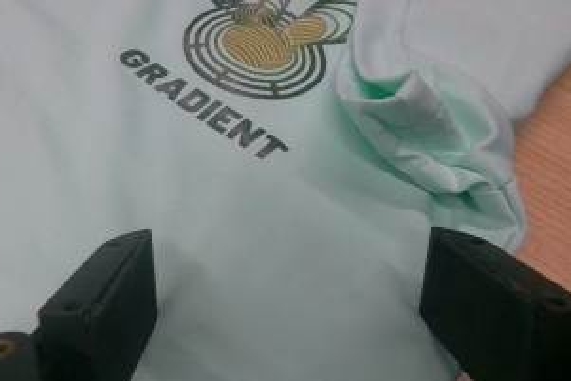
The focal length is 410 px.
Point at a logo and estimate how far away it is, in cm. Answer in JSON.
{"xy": [255, 44], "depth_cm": 14.1}
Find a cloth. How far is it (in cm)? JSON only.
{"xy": [274, 131], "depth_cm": 11.9}
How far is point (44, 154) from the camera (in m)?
0.12
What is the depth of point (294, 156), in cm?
11.2
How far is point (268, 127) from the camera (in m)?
0.12
